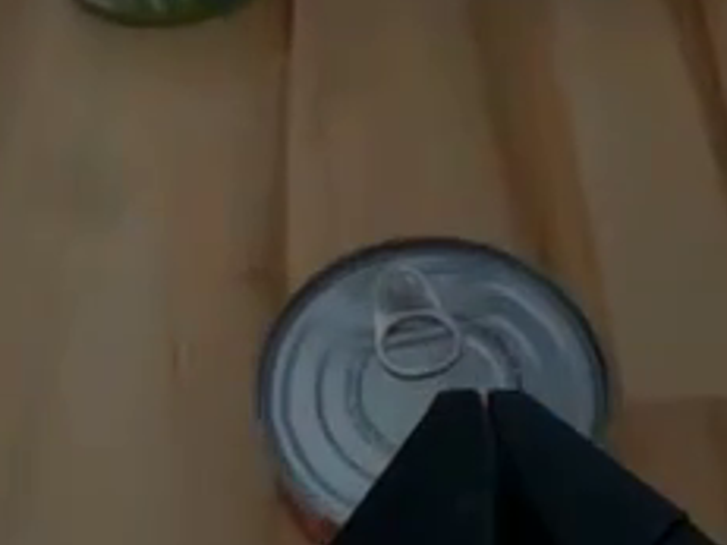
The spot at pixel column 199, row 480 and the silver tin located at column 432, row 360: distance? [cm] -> 7.1 cm.
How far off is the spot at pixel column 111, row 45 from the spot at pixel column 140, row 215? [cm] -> 8.2 cm.
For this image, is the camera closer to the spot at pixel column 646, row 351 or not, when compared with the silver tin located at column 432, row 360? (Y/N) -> N.
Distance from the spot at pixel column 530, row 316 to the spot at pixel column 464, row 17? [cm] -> 15.4 cm.
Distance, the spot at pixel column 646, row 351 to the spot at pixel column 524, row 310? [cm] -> 5.1 cm.
